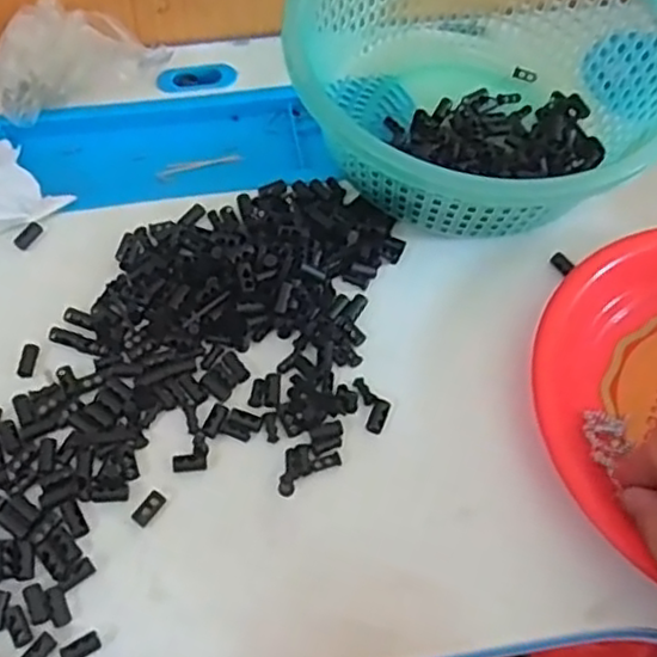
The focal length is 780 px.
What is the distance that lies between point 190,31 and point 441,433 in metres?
0.365

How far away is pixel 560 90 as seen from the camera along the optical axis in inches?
22.47

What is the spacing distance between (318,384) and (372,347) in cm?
4.1

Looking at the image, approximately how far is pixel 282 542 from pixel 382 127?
0.960 ft

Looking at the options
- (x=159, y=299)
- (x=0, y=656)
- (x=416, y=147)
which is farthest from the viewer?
(x=416, y=147)

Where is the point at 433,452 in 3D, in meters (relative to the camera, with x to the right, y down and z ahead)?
(0.056, 0.066, 0.424)

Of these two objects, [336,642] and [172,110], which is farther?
[172,110]

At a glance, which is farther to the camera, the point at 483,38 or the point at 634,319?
the point at 483,38

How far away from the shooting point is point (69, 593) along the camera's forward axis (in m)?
0.381

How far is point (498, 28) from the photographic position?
592mm

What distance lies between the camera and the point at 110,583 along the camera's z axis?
38.7 centimetres

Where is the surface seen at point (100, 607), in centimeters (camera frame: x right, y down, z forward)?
(-11.1, 13.6, 38.1)

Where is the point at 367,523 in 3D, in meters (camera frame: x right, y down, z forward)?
(0.020, 0.100, 0.408)

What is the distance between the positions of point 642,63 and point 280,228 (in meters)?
0.264

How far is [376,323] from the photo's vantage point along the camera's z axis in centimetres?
46.8

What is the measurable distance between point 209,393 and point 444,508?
0.141 m

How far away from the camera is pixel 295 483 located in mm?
416

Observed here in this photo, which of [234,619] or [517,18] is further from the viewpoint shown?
[517,18]

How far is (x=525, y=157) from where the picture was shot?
52.1cm

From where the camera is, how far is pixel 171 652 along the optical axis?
37.5 cm

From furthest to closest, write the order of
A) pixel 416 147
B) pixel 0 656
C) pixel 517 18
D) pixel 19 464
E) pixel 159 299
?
pixel 517 18, pixel 416 147, pixel 159 299, pixel 19 464, pixel 0 656

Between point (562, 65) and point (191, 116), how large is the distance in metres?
0.274

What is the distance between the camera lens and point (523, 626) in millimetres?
383
